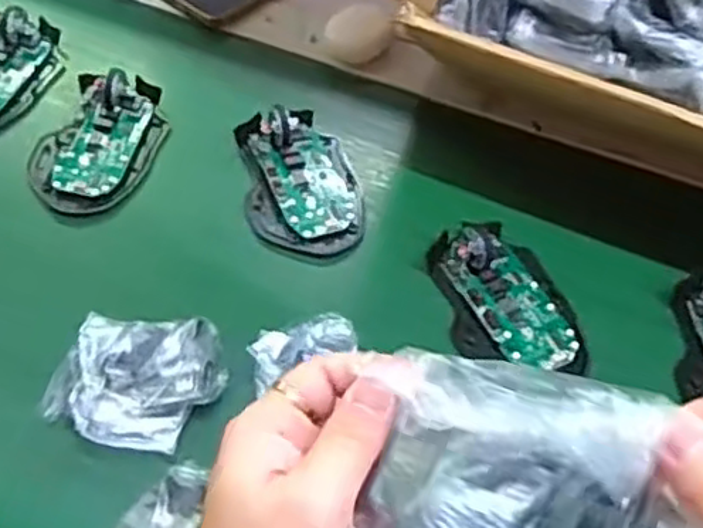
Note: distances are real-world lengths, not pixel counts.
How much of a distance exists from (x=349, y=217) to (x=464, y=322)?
3.83 inches

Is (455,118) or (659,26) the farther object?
(455,118)

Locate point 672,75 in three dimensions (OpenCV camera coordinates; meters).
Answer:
(0.192, -0.113, 0.518)

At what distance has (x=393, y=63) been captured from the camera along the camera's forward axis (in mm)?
633

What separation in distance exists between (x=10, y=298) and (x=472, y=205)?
595 millimetres

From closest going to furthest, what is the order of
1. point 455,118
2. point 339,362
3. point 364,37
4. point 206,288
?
point 339,362, point 364,37, point 455,118, point 206,288

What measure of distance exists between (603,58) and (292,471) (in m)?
0.35

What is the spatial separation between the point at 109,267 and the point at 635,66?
0.66 metres

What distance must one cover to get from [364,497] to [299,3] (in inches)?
17.36

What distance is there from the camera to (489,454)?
31.4 cm

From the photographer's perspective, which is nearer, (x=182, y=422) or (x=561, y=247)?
(x=182, y=422)

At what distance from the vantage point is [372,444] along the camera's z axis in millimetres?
327

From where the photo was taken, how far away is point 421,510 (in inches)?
12.21

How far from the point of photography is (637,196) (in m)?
0.74

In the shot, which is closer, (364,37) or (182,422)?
(182,422)

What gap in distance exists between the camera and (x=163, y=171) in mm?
1013

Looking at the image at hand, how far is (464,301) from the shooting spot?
498 mm

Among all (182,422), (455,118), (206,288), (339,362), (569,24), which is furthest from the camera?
(206,288)

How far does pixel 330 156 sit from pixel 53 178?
7.04 inches

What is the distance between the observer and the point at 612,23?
0.53m

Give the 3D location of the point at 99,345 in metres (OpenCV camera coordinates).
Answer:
(-0.134, 0.043, 0.443)

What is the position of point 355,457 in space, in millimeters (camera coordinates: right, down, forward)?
(1, 73, 319)

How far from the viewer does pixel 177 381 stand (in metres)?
0.44
